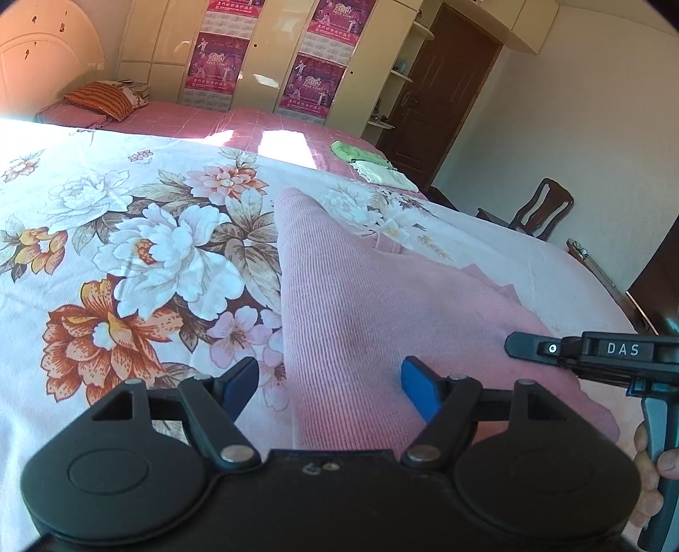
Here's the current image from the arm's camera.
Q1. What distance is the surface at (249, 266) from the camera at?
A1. 25 centimeters.

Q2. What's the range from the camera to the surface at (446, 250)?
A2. 41 centimeters.

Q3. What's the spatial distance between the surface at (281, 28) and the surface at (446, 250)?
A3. 230 centimeters.

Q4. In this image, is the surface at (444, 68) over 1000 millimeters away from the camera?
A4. Yep.

